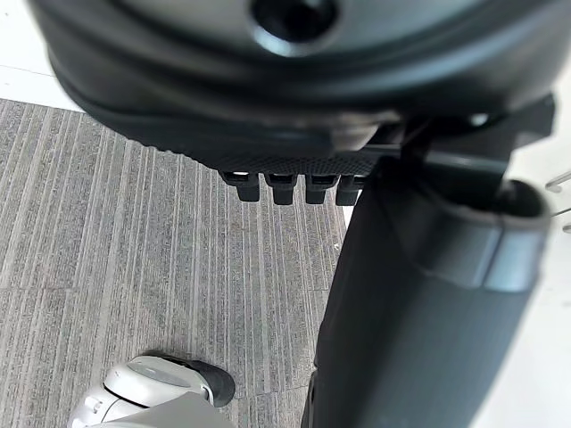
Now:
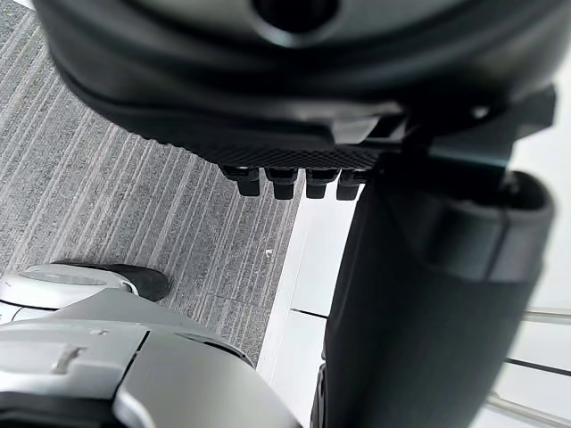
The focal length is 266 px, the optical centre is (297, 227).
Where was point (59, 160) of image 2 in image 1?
[172, 223]
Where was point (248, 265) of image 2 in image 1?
[326, 260]
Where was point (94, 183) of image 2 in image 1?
[201, 232]
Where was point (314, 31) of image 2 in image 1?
on the gripper
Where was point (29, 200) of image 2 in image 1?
[163, 258]
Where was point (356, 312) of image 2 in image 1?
on the gripper
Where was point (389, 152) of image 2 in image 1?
on the gripper
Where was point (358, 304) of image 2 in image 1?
on the gripper
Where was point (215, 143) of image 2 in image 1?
on the gripper
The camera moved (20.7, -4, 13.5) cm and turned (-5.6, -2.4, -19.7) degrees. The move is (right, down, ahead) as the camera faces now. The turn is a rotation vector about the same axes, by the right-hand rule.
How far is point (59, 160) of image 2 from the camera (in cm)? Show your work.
In image 1: (172, 223)
Lens distortion: small
Without the rotation = (172, 223) rotated by (5.6, 2.4, 19.7) degrees = (197, 158)
Parallax in x = 197 - 59 = 138 px
Pixels from centre = 197 - 297 = -100 px
Depth = (focal length · move right - pixels from centre · move ahead) / parallax = (266 · 20.7 - (-100) · 13.5) / 138 = (5506.2 - (-1350)) / 138 = 6856.2 / 138 = 49.7 cm
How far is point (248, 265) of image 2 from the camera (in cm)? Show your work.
In image 1: (326, 260)
Lens distortion: small
Without the rotation = (326, 260) rotated by (5.6, 2.4, 19.7) degrees = (328, 244)
Parallax in x = 328 - 248 = 80 px
Pixels from centre = 328 - 297 = 31 px
Depth = (focal length · move right - pixels from centre · move ahead) / parallax = (266 · 20.7 - 31 · 13.5) / 80 = (5506.2 - 418.5) / 80 = 5087.7 / 80 = 63.6 cm
